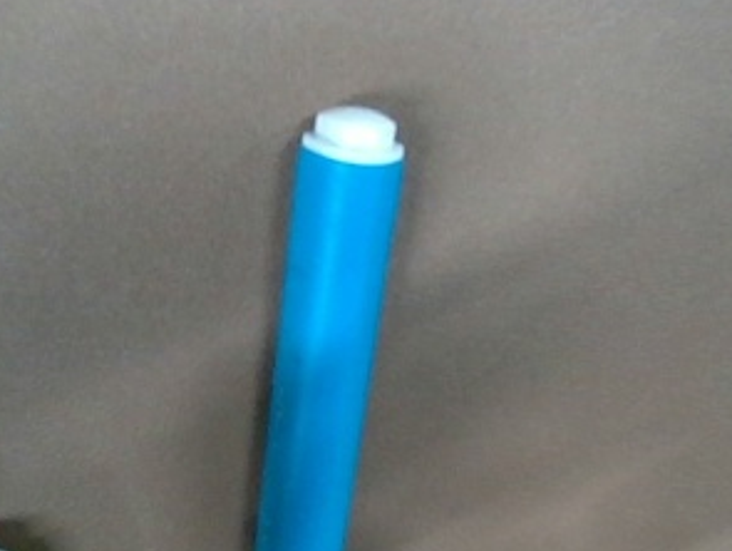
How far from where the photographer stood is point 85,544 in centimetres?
17.2

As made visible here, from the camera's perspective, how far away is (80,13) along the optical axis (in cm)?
14.3

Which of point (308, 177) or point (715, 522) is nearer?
point (308, 177)

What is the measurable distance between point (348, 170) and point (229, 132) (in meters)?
0.022

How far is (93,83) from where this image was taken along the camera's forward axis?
14.7cm

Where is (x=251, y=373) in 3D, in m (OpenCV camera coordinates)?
(-0.019, 0.017, 0.163)

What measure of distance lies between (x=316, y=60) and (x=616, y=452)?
89mm

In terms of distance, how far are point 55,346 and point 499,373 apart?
75 millimetres

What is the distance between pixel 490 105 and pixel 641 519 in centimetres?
8.5

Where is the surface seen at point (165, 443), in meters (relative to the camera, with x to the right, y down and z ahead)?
(-0.035, 0.029, 0.167)

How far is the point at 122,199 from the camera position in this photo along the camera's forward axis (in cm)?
15.3

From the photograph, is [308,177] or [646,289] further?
[646,289]

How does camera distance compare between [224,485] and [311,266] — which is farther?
[224,485]

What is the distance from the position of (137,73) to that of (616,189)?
78 millimetres

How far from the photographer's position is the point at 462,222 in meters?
0.158

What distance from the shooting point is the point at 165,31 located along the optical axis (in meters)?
0.145

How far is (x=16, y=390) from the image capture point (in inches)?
6.35

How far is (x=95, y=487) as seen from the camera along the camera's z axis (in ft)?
0.553

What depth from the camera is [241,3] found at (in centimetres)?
14.4

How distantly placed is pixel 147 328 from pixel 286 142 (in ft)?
0.127

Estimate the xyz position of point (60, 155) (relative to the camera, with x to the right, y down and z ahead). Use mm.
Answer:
(-46, -18, 150)
